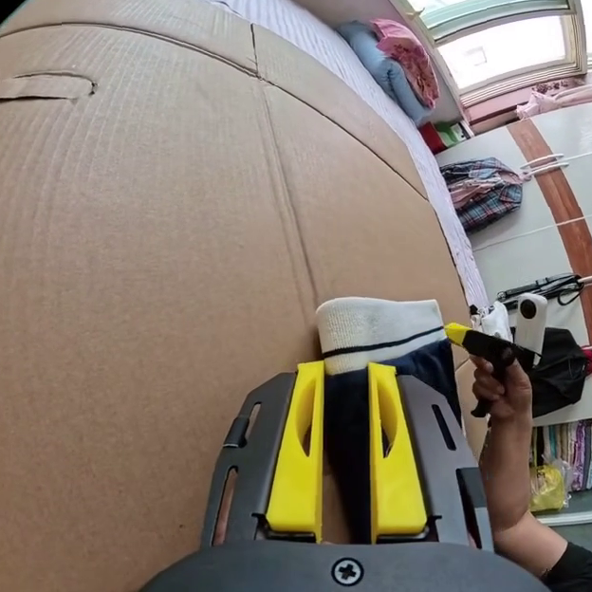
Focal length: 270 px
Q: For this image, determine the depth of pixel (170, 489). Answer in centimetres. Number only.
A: 14.5
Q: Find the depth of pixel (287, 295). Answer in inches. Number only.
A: 11.7
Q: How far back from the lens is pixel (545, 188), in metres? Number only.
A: 1.823
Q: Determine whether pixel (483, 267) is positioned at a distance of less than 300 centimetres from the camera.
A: yep
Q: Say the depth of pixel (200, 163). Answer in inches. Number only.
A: 11.1
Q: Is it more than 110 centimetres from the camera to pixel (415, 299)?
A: nope
